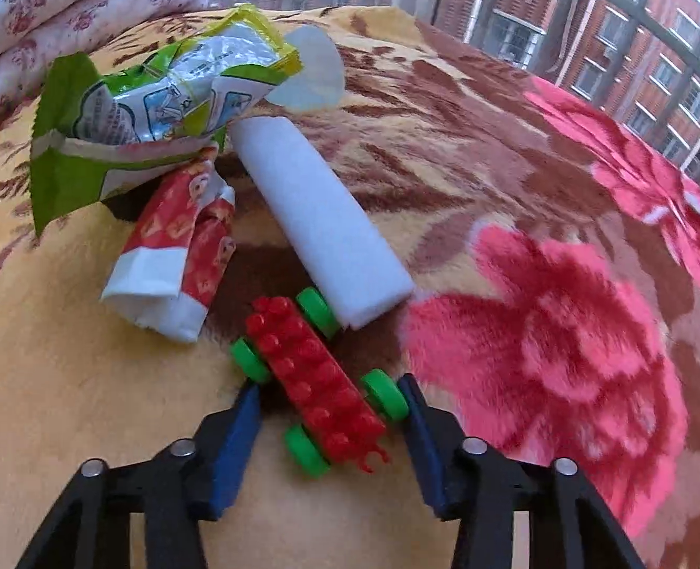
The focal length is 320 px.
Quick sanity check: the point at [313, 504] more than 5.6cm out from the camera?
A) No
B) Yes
B
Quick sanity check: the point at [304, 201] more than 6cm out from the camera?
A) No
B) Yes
B
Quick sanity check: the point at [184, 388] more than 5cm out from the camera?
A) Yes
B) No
A
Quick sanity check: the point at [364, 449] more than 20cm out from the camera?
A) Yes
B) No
B
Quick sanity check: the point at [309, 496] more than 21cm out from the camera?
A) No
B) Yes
A
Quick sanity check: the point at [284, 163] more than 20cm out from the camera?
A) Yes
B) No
B
